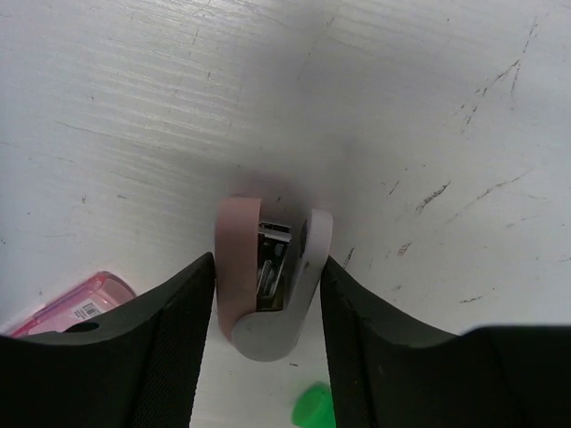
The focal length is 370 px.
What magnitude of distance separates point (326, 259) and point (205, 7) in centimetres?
9.1

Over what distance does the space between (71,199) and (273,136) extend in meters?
0.08

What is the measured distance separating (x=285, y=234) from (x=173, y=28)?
7.7cm

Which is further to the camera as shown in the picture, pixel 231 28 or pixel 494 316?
pixel 494 316

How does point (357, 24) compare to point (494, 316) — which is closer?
point (357, 24)

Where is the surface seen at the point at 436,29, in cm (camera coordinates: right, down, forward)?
(4.8, -5.9, 11.7)

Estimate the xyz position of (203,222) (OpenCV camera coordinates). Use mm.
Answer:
(-33, 3, 149)

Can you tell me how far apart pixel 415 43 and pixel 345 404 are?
11.0cm

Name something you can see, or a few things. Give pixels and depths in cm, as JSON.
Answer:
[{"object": "small stapler", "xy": [268, 280], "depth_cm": 13.7}, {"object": "bench", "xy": [402, 103], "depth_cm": 12.8}]

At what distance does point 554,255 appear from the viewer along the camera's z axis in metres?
0.16

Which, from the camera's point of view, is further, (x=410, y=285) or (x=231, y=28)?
(x=410, y=285)

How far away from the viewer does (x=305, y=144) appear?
0.440 feet

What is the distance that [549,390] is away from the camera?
30mm

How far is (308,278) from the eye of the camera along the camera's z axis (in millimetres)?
134

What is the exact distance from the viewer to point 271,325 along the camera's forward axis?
14.2 centimetres

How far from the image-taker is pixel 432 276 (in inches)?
6.43

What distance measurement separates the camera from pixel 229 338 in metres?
0.15

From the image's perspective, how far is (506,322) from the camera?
177mm
